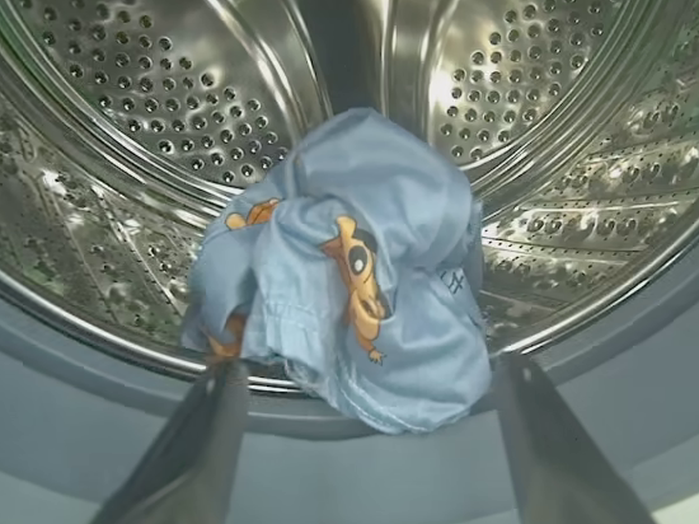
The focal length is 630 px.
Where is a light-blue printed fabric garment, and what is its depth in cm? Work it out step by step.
Location: (334, 270)
Edge pixels: (229, 206), (481, 316)
Apparent size = sqrt((481 - 229)**2 + (316 - 206)**2) = 275 px
True size ~ 9.4 cm
Depth = focal length * true size / apparent size = 630 * 9.4 / 275 = 21.5 cm
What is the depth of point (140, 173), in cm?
50.4
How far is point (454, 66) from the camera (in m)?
0.485
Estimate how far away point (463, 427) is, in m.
0.229
